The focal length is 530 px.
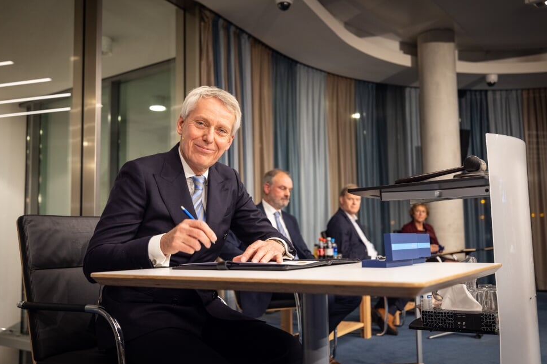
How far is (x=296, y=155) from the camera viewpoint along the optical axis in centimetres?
629

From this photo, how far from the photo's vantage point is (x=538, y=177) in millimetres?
7798

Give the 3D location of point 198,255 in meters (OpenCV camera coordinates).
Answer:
(-0.24, 0.23, 1.65)

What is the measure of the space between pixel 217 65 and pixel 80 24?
1.50 metres

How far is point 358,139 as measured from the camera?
7.30m

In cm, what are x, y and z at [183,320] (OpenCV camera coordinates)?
(-26, 40, 152)

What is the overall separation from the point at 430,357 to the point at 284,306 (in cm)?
110

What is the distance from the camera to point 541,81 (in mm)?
7628

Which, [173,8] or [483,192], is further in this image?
[173,8]

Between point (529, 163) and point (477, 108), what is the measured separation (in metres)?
1.11

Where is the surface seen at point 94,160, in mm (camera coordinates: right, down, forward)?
(-1265, -152, 3712)

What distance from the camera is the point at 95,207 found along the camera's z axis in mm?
3680

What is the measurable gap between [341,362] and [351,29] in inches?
176

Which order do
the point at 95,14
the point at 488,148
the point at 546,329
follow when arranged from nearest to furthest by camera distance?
the point at 488,148
the point at 95,14
the point at 546,329

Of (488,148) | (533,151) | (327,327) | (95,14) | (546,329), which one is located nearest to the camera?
(327,327)

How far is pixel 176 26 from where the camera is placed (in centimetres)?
484

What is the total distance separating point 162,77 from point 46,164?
1.52 metres

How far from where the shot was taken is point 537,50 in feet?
24.7

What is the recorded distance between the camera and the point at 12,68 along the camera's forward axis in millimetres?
3241

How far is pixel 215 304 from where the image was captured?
5.31ft

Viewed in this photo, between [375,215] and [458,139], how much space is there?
1.62m

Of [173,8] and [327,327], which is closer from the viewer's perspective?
[327,327]

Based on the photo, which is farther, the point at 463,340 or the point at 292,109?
the point at 292,109
